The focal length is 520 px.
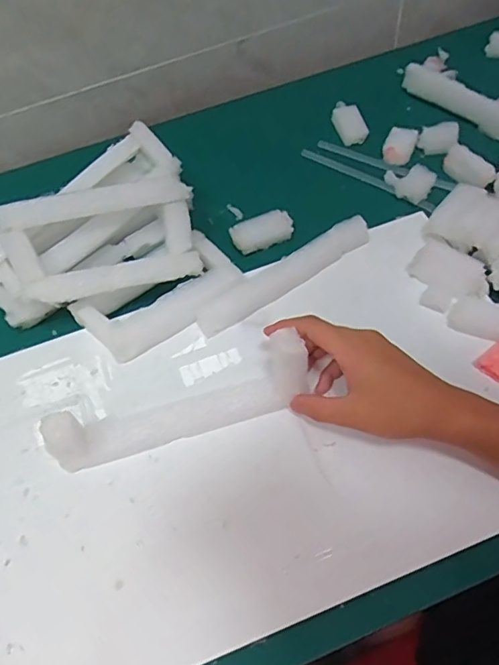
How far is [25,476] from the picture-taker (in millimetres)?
429

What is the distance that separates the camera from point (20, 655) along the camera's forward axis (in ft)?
1.22

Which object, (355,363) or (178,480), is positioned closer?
(355,363)

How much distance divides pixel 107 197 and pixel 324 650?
395 millimetres

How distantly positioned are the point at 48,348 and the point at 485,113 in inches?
20.91

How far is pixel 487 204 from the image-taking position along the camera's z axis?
47.9 cm

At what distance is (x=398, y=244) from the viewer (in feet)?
1.68

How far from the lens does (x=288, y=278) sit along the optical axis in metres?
0.50

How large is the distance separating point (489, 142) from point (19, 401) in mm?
565

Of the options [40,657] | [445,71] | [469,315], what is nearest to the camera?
[40,657]

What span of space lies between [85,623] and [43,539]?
0.07 metres

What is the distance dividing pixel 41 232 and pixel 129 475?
0.22 meters

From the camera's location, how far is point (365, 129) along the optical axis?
60.2 centimetres

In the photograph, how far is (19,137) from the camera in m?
0.62

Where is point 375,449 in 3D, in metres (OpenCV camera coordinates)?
(0.102, 0.094, 0.421)

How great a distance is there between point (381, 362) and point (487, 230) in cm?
18.9

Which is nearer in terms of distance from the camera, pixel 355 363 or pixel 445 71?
pixel 355 363

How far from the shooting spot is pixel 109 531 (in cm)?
40.9

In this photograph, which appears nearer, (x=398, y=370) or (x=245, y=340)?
(x=398, y=370)

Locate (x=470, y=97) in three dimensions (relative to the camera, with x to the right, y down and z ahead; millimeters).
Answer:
(252, -268, 597)

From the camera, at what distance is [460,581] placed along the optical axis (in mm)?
368

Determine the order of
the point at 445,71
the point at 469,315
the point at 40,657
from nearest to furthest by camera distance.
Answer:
the point at 40,657 < the point at 469,315 < the point at 445,71

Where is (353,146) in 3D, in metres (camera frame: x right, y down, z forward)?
(0.120, -0.215, 0.605)
